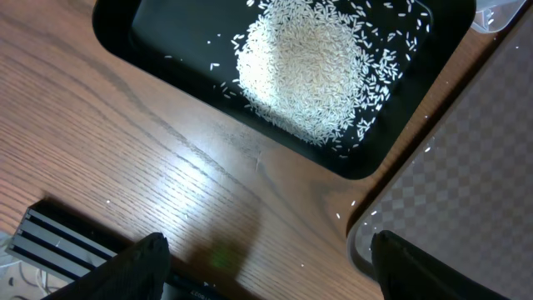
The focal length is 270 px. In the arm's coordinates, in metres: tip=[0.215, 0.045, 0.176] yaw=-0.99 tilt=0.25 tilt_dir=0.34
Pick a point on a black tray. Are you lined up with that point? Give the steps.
Black tray: at (146, 29)
Spot straight below the gripper: (256, 143)
Offset right in the image ~ -0.102 m
Offset up in the image ~ 0.107 m
Image right, in the arm's axes = (cos(yaw), sin(yaw)) = (cos(-0.99), sin(-0.99)) = (0.549, -0.836)
Image up, in the arm's axes = (-sin(yaw), cos(yaw)) = (0.836, 0.549)
Move = offset right * image right + offset up * image up = -0.102 * (0.549, -0.836) + 0.107 * (0.836, 0.549) = (0.033, 0.144) m
New position = tip + move = (0.215, 0.045) + (0.033, 0.144) = (0.248, 0.189) m
Length of the move = sqrt(0.033**2 + 0.144**2) = 0.148 m
Lined up (within 0.02 m)? 0.148 >= 0.02, so no
